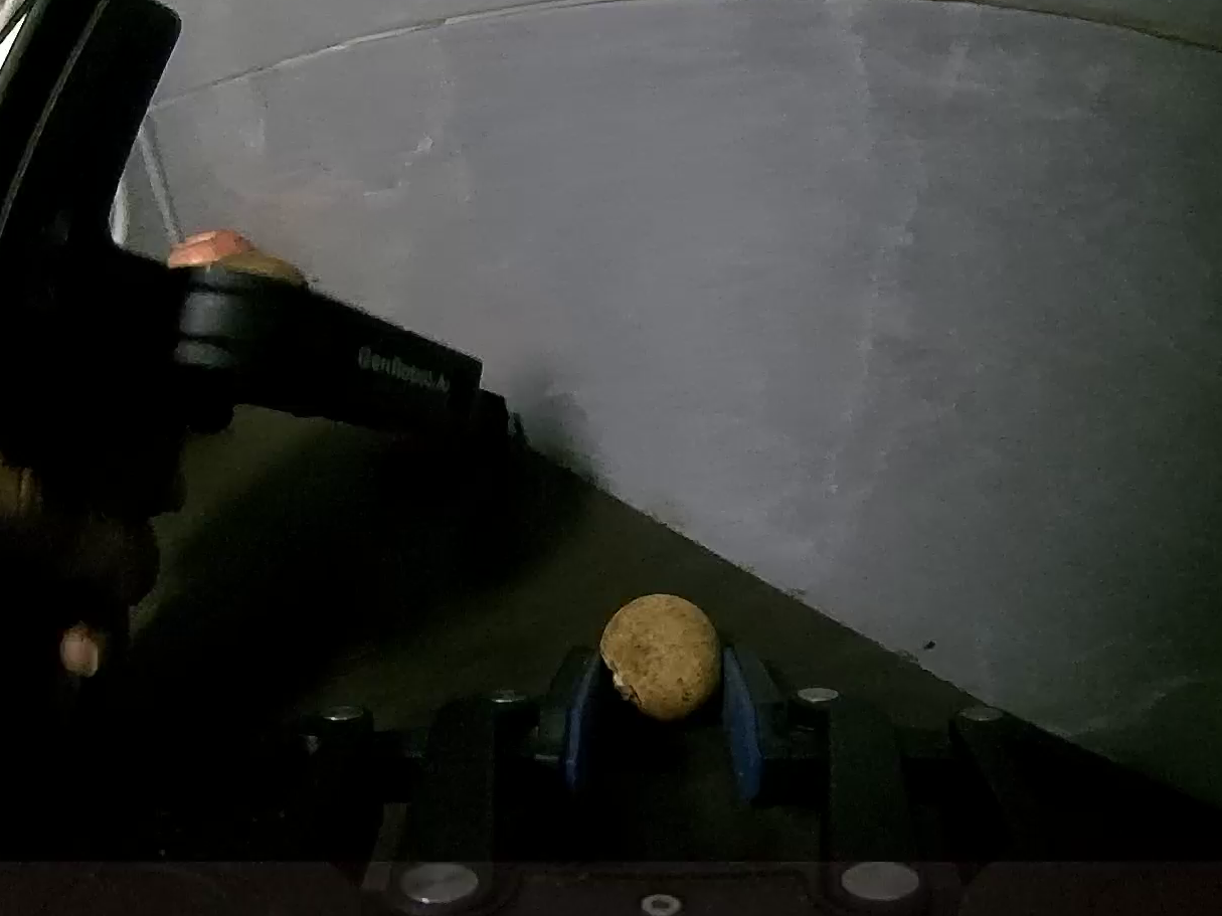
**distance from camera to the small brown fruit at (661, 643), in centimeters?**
around 14.1 cm

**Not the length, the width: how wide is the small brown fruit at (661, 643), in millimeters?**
around 24 mm

